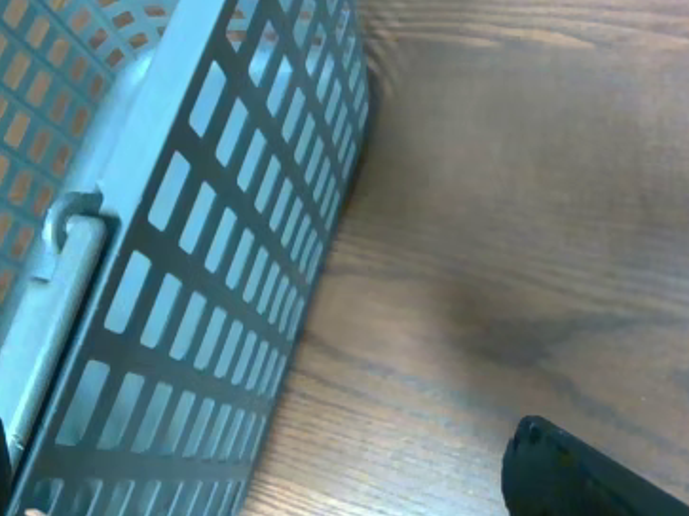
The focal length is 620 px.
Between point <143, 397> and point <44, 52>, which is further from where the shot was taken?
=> point <44, 52>
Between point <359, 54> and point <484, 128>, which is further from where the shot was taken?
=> point <484, 128>
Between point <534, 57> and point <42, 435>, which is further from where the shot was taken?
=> point <534, 57>
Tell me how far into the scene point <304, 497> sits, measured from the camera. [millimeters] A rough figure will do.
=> 392
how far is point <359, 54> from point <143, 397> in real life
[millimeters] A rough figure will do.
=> 264
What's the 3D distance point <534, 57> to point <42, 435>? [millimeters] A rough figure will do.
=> 420
